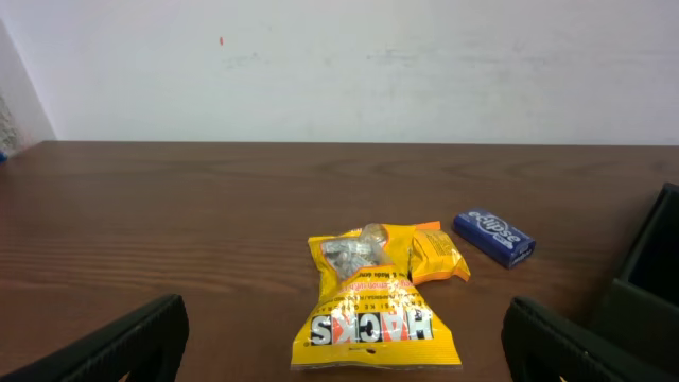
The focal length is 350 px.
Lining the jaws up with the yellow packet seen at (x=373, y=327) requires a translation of 23mm right and 121mm down.
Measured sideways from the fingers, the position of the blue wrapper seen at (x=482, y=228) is 146mm right.
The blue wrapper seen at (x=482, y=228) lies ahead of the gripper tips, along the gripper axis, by 235mm.
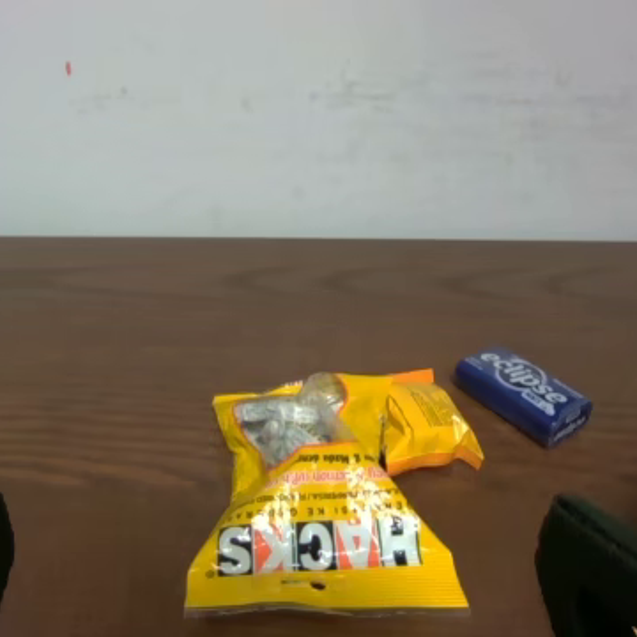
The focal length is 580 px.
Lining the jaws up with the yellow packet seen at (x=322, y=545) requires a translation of 23mm right and 121mm down.
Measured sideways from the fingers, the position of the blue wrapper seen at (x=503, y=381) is 146mm right.
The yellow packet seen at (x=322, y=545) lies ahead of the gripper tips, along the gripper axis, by 106mm.
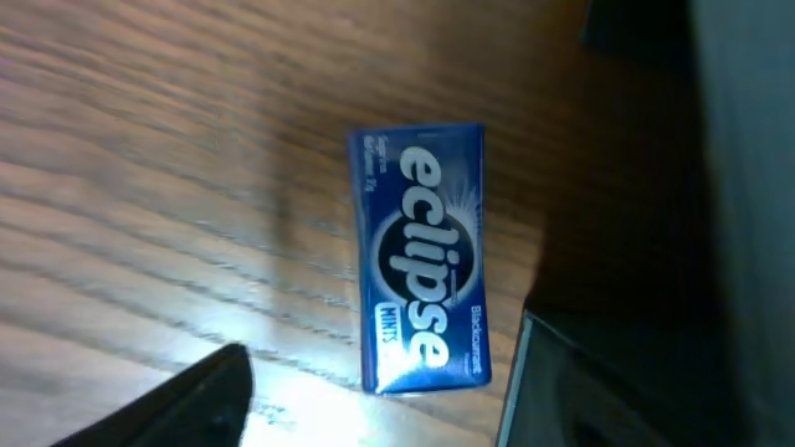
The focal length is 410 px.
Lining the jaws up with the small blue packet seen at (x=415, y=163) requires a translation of 5mm right and 39mm up.
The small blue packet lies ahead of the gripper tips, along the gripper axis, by 35mm.
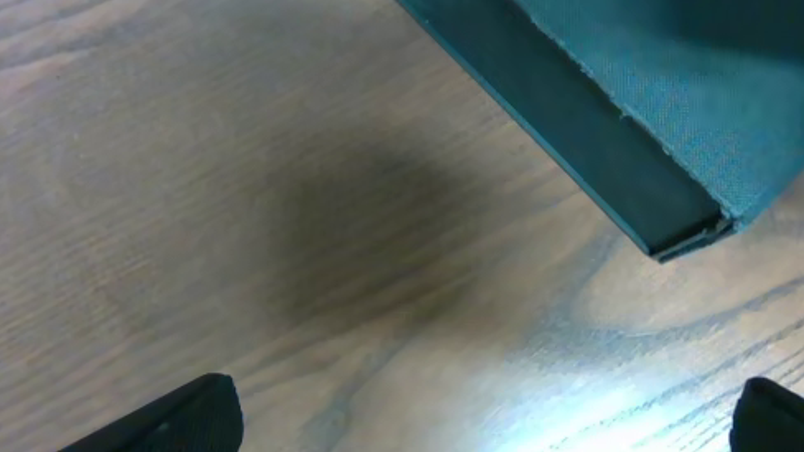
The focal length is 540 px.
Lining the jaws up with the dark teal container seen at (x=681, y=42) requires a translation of 54mm right and 51mm up.
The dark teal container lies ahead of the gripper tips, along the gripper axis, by 78mm.
